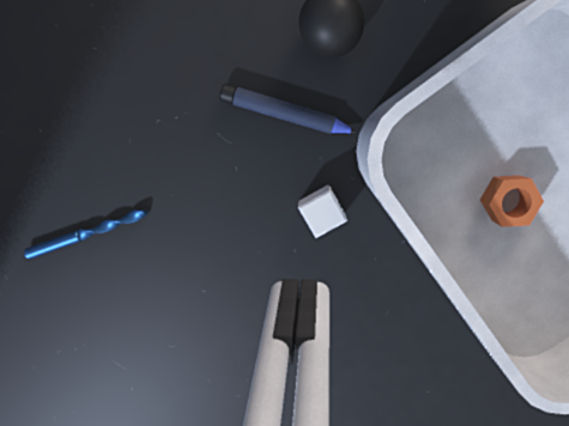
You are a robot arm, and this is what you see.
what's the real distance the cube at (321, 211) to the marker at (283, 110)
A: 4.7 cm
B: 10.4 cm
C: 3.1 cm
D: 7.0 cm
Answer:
D
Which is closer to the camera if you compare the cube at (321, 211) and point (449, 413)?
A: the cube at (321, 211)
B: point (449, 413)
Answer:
A
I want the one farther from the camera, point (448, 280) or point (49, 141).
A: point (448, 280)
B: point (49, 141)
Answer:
B
